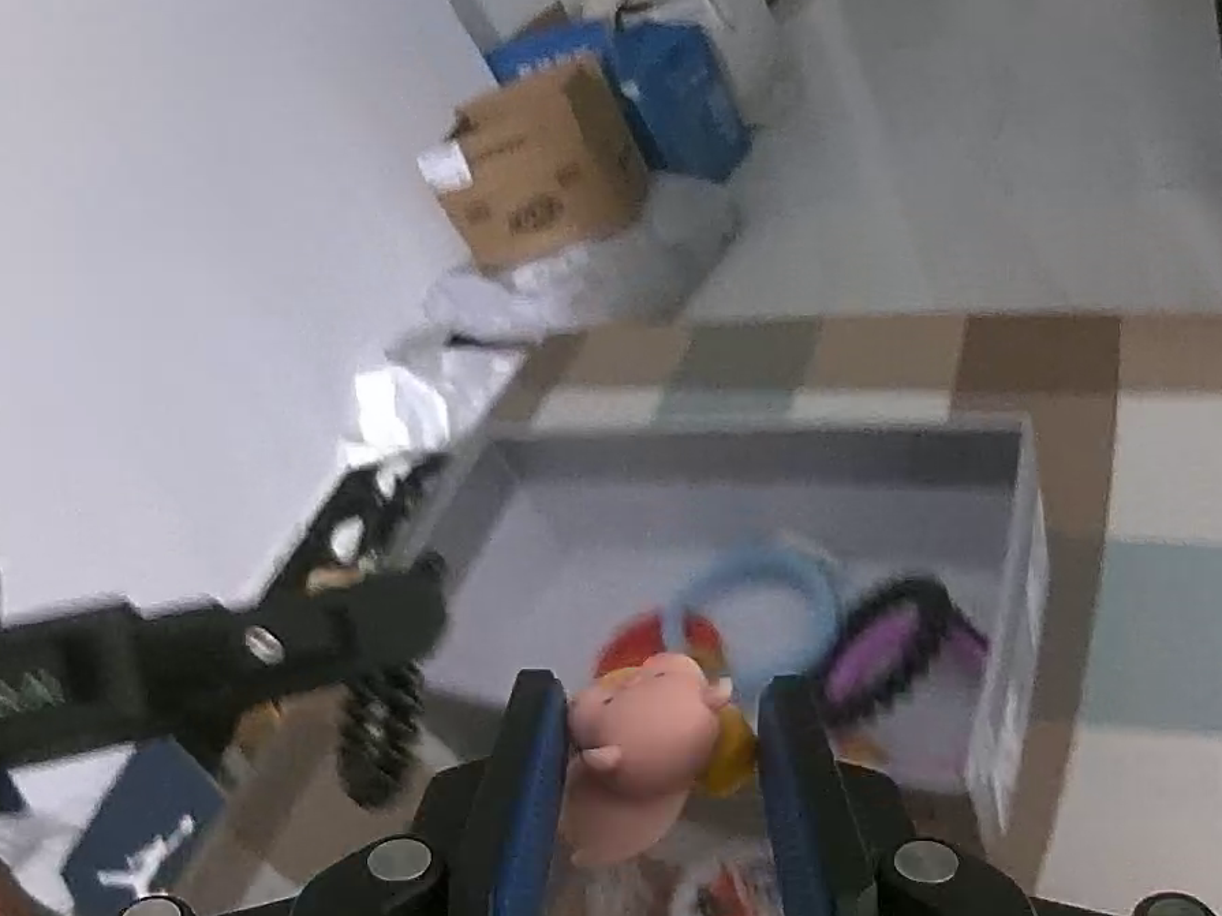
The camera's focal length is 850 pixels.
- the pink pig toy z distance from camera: 11.0 cm
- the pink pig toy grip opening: 1.9 cm
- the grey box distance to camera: 31.2 cm
